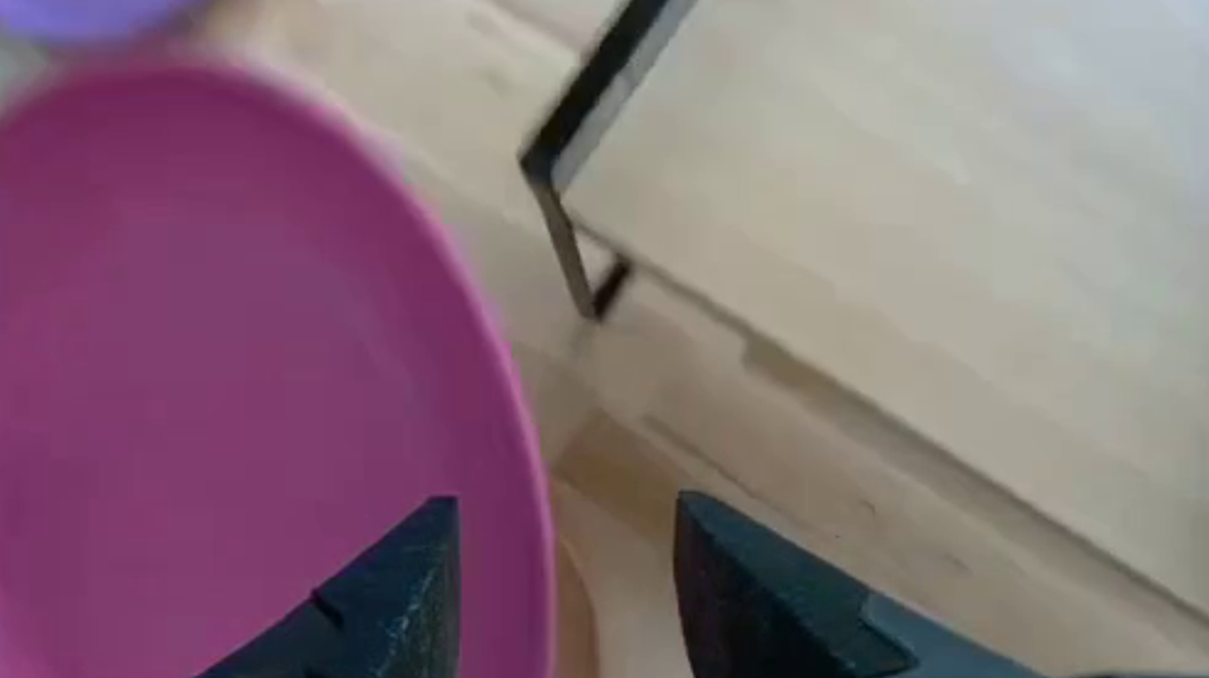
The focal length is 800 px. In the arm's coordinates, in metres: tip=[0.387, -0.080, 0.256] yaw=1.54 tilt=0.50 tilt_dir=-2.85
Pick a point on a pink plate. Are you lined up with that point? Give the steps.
Pink plate: pixel (190, 354)
Where the gripper would land: (618, 495)
Offset right in the image ≈ -0.096 m
Offset up in the image ≈ 0.036 m
Image right, in the arm's axes = (cos(yaw), sin(yaw)) = (cos(1.54), sin(1.54)) = (0.031, 1.000)
Image up, in the arm's axes = (-sin(yaw), cos(yaw)) = (-1.000, 0.031)
Move = offset right × image right + offset up × image up = -0.096 × (0.031, 1.000) + 0.036 × (-1.000, 0.031) = (-0.039, -0.095) m
New position = tip + move = (0.387, -0.080) + (-0.039, -0.095) = (0.348, -0.175) m
Distance to move = √((-0.039)² + (-0.095)²) = 0.103 m
Lined up (within 0.02 m)? 0.103 ≥ 0.02, so no
